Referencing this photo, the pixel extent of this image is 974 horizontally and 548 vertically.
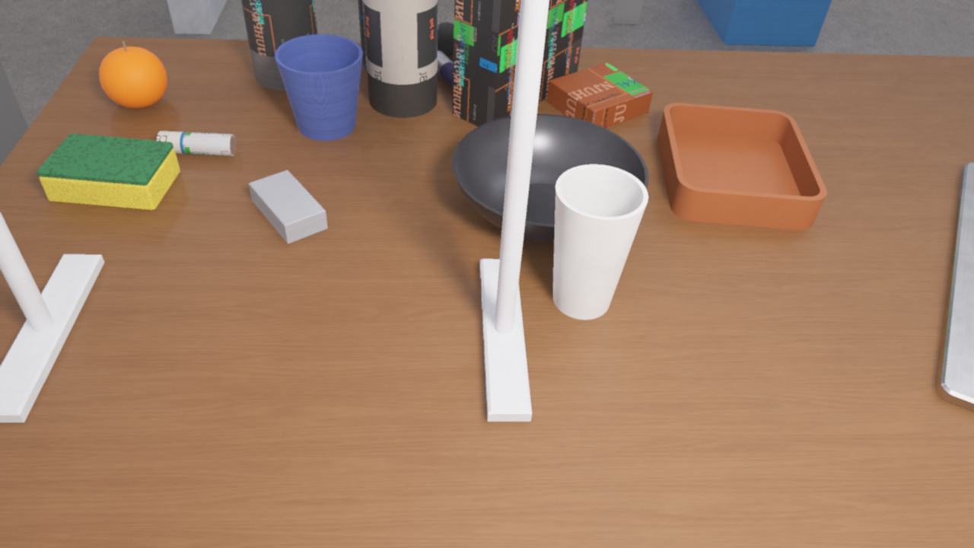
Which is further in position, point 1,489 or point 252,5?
point 252,5

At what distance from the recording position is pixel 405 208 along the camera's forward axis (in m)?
0.693

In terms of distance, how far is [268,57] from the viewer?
81.3cm

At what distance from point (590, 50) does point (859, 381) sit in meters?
0.551

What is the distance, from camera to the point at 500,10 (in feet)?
2.309

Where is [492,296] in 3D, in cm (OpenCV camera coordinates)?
(0.5, 1.8, 59.7)

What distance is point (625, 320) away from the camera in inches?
23.67

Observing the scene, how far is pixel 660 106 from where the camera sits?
85.5 centimetres

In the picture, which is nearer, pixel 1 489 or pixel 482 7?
pixel 1 489

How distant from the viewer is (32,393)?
510 mm

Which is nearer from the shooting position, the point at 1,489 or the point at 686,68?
the point at 1,489

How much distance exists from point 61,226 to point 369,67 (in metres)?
0.333

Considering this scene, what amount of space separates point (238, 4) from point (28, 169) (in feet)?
6.390

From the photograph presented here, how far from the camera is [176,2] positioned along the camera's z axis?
2.205 metres

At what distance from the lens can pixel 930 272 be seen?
66.5 centimetres

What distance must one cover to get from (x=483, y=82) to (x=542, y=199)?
14.8 centimetres

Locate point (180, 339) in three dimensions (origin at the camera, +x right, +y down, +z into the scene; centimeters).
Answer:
(-23.0, 4.9, 56.4)
